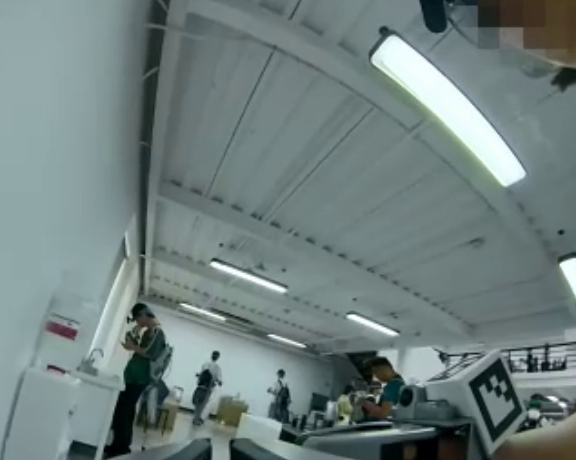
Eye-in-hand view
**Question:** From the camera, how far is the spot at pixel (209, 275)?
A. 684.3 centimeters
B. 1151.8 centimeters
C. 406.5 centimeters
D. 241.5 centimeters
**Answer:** C.

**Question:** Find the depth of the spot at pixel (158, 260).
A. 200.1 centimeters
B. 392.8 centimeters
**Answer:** B.

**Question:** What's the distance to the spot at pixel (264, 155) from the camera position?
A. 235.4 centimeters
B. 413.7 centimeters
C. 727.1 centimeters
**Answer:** A.

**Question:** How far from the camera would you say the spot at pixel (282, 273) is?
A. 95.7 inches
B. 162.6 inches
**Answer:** B.

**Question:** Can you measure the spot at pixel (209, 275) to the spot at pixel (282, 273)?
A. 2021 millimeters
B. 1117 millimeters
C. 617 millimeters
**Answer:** B.

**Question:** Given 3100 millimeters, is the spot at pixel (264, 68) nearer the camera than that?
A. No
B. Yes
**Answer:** B.

